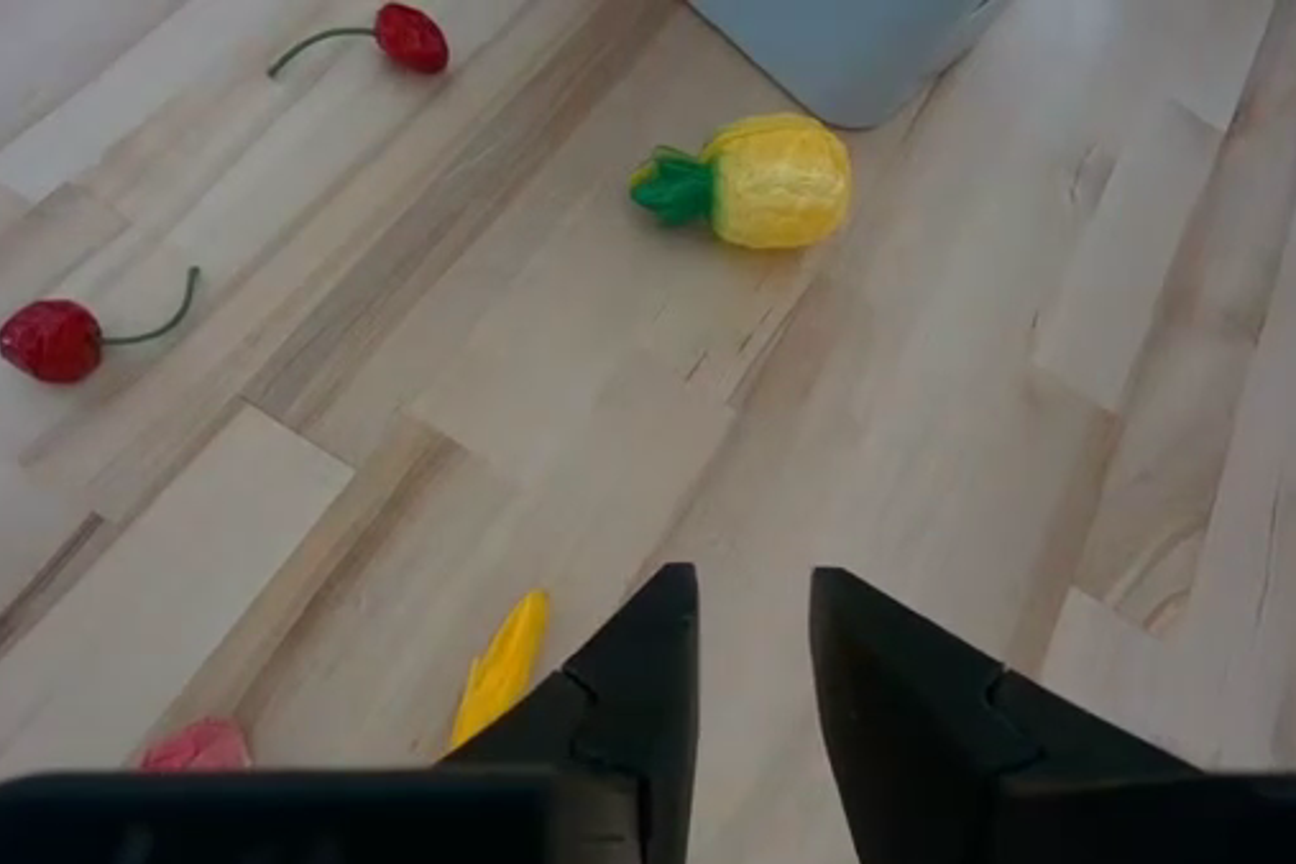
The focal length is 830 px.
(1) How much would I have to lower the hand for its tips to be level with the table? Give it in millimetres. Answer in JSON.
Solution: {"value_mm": 160}
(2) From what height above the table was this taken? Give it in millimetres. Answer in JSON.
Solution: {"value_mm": 265}
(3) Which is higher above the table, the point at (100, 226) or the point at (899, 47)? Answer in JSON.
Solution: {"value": "point at (899, 47)"}
